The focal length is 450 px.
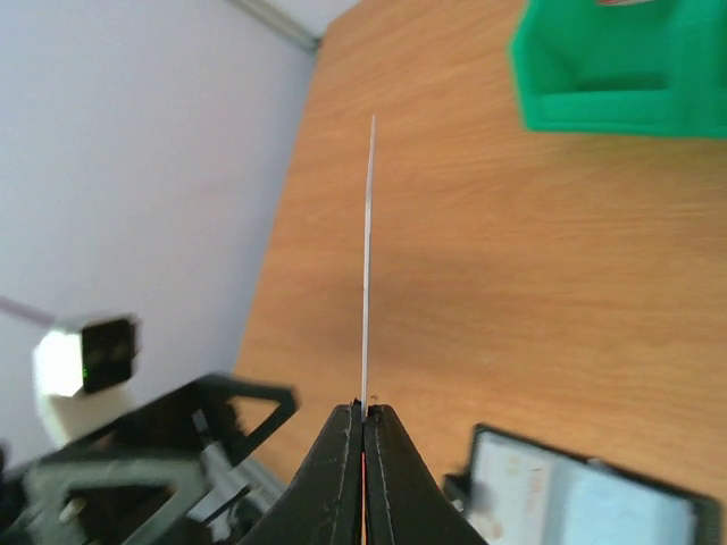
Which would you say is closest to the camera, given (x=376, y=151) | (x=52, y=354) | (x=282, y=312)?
(x=52, y=354)

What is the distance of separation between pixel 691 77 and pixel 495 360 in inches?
8.77

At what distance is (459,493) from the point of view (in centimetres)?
33.5

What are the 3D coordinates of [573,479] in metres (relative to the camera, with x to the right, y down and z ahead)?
(0.135, 0.133, 0.280)

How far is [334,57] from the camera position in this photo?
2.367ft

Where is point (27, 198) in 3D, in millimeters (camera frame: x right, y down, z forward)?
(-445, -95, 592)

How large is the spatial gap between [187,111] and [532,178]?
0.569m

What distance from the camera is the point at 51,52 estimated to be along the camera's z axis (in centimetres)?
59.9

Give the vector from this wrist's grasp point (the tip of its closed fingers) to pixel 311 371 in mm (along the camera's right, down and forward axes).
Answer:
(-60, 91, 448)

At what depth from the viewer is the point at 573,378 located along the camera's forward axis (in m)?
0.305

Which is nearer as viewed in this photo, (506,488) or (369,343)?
(506,488)

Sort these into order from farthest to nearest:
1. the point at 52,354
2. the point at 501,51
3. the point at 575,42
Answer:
1. the point at 501,51
2. the point at 575,42
3. the point at 52,354

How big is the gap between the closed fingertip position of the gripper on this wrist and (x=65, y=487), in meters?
0.178

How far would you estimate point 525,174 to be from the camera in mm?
378

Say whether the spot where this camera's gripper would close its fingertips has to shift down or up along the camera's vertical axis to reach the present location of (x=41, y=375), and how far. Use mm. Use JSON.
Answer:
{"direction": "down", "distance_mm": 27}

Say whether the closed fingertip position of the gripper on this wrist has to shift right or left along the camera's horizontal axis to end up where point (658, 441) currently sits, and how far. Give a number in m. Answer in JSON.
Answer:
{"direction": "right", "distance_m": 0.174}

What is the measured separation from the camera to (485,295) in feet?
1.241

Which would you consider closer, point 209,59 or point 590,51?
point 590,51

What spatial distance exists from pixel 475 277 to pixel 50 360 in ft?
1.029

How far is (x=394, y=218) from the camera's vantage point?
49.9 cm

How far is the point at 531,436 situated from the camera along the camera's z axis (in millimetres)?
317

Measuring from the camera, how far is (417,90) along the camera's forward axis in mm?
526

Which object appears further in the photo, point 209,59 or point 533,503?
point 209,59

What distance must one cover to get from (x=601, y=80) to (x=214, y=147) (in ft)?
1.935

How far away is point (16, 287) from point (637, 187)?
0.715 metres

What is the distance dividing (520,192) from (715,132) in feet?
0.470

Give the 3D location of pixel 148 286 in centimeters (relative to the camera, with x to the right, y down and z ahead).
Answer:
(-32.9, 2.7, 69.0)
